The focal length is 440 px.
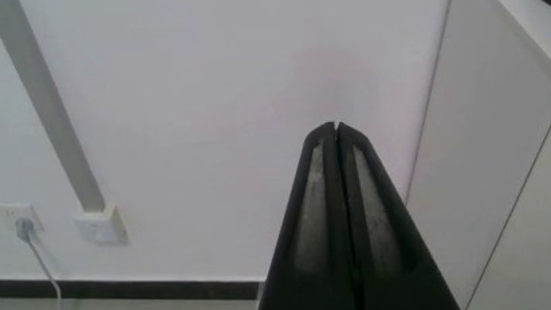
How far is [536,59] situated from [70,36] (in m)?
0.567

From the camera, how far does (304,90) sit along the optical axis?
65.1 centimetres

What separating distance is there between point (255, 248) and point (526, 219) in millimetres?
569

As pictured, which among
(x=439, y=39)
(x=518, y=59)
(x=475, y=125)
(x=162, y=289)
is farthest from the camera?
(x=162, y=289)

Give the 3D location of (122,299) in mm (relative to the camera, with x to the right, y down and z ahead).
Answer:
(-342, 324, 994)

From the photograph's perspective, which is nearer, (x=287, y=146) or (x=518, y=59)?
(x=518, y=59)

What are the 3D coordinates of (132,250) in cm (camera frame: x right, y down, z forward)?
(-28.9, 19.2, 89.7)

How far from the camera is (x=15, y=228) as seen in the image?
85.0 centimetres

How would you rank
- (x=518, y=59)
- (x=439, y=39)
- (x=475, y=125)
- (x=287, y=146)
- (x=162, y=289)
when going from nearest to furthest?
(x=518, y=59)
(x=475, y=125)
(x=439, y=39)
(x=287, y=146)
(x=162, y=289)

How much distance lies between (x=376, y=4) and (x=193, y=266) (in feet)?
2.092

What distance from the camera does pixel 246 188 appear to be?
0.779m

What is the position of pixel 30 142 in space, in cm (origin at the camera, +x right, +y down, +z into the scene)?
(-39.8, -1.9, 72.9)

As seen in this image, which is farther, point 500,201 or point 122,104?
point 122,104

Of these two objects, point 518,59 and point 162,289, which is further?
point 162,289

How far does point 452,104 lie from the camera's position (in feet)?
1.786

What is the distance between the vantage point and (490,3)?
0.427m

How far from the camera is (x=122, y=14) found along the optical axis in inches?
23.23

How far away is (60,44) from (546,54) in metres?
0.590

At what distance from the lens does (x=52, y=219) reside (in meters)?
0.846

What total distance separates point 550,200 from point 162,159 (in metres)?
0.566

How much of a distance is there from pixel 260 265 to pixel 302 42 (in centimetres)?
49.5

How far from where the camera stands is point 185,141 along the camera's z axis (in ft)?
2.353

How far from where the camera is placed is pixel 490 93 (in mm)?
433
